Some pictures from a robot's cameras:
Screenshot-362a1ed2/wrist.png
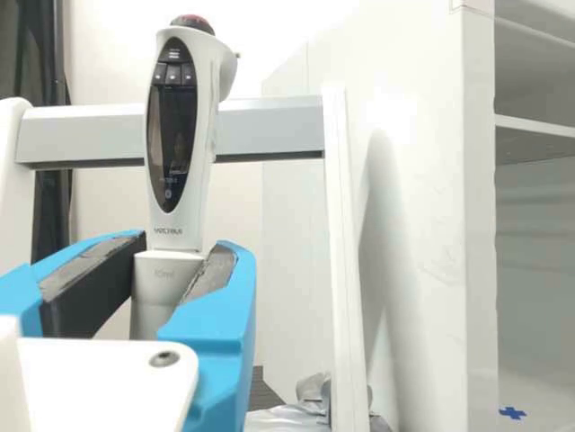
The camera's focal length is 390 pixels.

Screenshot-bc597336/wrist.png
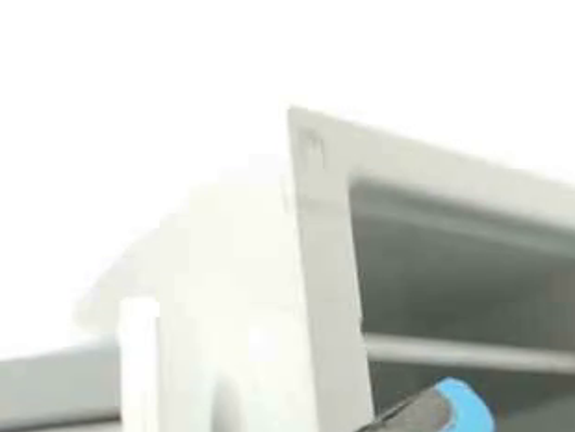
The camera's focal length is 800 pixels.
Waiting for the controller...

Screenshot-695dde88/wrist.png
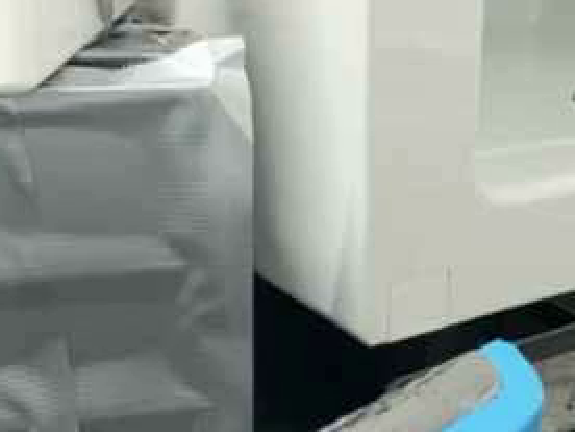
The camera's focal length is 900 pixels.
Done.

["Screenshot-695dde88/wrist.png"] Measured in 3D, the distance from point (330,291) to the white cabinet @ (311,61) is 2.4 inches.
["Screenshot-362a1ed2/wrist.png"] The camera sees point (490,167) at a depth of 10.7 inches.
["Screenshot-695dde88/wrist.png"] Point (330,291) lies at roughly 9.6 inches from the camera.
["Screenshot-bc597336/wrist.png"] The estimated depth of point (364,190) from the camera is 16.4 inches.
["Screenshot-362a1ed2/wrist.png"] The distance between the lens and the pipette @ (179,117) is 4.8 inches.
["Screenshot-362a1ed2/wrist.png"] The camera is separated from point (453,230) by 10.6 inches.
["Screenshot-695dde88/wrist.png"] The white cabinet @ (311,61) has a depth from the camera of 8.8 inches.
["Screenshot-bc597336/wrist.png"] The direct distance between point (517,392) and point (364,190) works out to 11.2 inches.
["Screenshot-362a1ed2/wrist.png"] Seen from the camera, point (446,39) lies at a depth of 10.7 inches.
